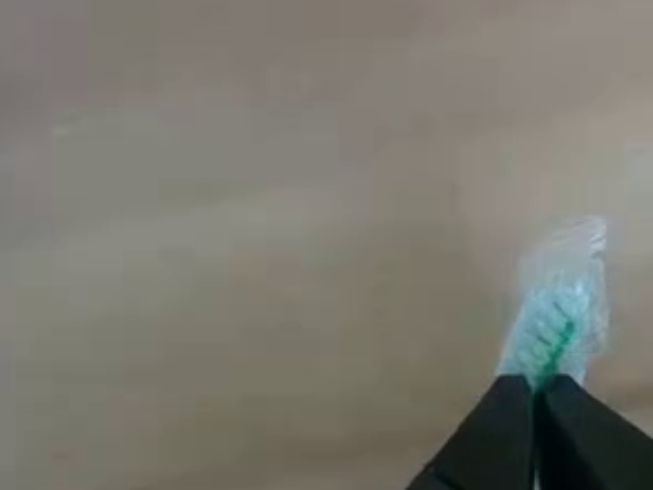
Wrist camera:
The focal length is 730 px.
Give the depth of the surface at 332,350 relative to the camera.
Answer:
around 12.4 centimetres
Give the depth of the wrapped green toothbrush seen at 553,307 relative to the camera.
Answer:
around 11.4 centimetres
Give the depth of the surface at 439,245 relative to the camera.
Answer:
around 11.9 centimetres
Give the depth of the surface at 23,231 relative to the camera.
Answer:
around 12.9 centimetres
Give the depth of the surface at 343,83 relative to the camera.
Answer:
around 11.8 centimetres
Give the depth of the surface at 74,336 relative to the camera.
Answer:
around 13.0 centimetres
